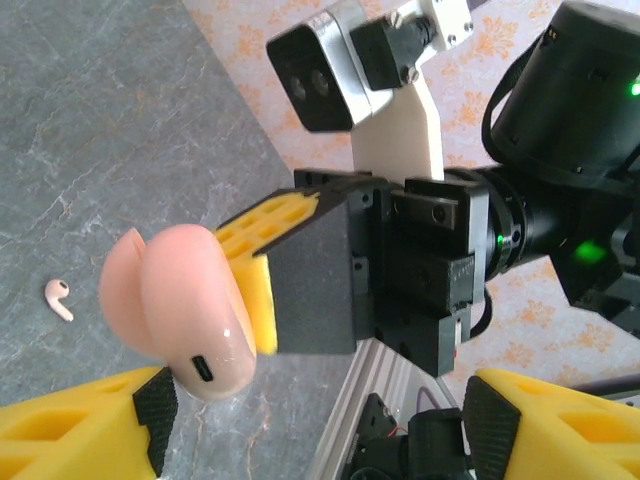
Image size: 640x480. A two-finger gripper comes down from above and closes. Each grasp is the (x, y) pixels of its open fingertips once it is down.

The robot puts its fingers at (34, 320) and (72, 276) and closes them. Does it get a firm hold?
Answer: Yes

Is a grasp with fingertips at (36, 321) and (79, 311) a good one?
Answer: No

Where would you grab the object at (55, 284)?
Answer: [[36, 301], [71, 292]]

